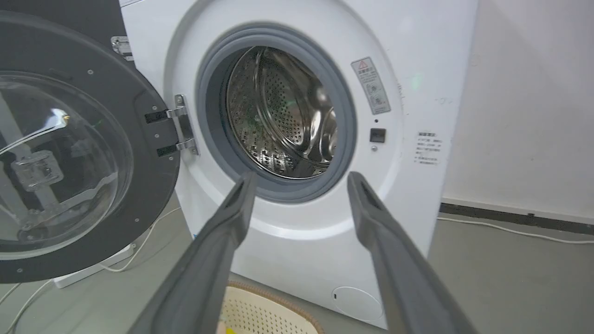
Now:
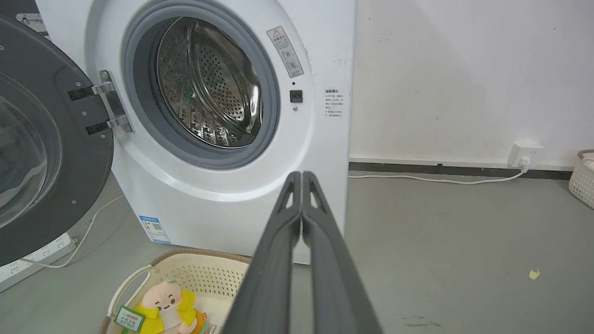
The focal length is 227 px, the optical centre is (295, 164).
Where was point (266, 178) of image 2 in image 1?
[331, 218]
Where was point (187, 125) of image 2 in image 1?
[247, 147]
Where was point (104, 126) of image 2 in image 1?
[173, 149]
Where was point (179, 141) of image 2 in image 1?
[240, 168]
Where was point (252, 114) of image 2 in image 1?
[311, 138]
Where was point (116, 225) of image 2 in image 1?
[172, 235]
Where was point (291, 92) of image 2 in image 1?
[372, 130]
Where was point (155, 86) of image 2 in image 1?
[224, 112]
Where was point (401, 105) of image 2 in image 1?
[487, 140]
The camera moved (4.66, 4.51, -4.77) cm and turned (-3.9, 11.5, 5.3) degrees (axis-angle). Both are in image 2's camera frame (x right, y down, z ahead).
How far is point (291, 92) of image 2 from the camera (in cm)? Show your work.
Same point in image 1: (372, 130)
Lens distortion: small
Without the rotation = (372, 130) rotated by (3.9, -11.5, -5.3) degrees = (321, 111)
Disparity in x = 321 - 291 = 30 px
Pixels from centre = 321 - 295 = 26 px
Depth = (focal length · move right - pixels from centre · move ahead) / disparity = (227 · 4.66 - 26 · (-4.77)) / 30 = (1057.82 - (-124.02)) / 30 = 1181.84 / 30 = 39.4 cm
